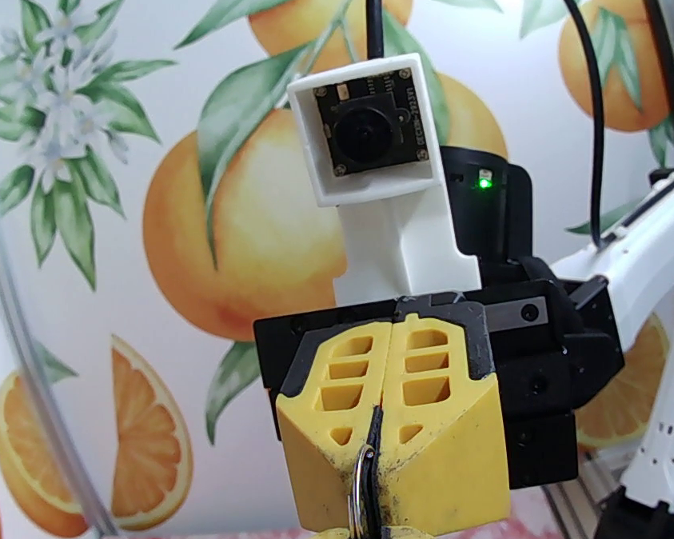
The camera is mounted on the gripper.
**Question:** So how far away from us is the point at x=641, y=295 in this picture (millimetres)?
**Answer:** 295 millimetres

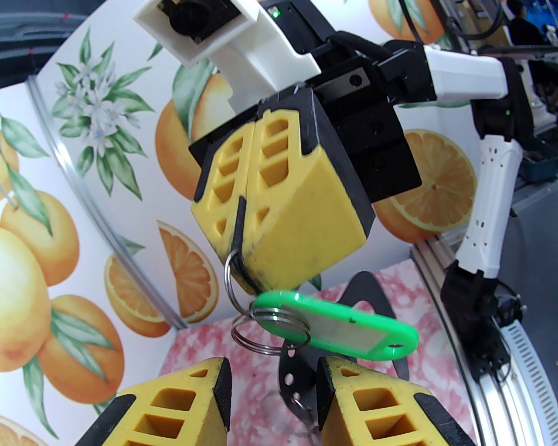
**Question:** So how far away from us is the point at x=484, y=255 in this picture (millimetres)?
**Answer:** 304 millimetres

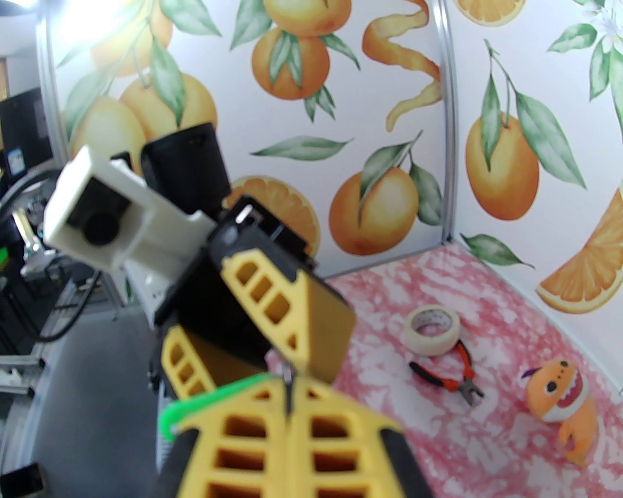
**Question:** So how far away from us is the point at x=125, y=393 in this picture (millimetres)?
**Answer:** 544 millimetres

